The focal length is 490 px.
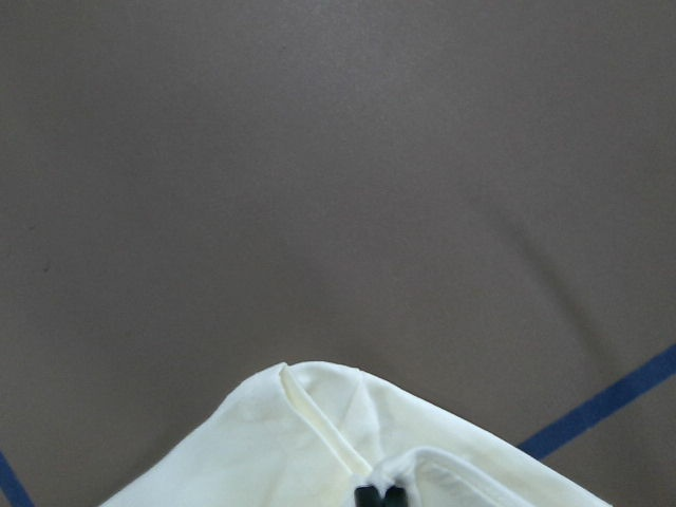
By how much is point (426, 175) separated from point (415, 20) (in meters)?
0.068

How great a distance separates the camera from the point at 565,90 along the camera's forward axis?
0.204 m

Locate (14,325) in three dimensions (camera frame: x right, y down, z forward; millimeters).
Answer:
(-157, 36, 236)

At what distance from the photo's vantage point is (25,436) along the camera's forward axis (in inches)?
9.20

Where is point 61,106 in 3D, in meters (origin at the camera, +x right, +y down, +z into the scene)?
(-0.134, -0.070, 0.235)

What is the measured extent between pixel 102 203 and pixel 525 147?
0.633 ft

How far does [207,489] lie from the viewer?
0.208m

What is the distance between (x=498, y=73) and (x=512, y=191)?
5.1cm

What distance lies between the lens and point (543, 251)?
0.204 metres

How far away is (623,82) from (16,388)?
307mm

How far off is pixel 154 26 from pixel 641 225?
23.3cm

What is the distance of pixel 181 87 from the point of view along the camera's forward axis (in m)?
0.227

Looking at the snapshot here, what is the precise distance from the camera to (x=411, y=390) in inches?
8.25

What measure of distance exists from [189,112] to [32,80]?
0.083m

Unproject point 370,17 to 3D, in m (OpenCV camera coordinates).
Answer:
(0.014, -0.104, 0.216)

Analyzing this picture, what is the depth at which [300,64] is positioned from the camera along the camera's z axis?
0.720 ft

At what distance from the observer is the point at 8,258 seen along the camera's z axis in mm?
237

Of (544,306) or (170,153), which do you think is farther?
(170,153)

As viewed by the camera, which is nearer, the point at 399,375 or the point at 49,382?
the point at 399,375

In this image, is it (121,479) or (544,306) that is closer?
(544,306)

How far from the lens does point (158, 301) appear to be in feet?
0.743
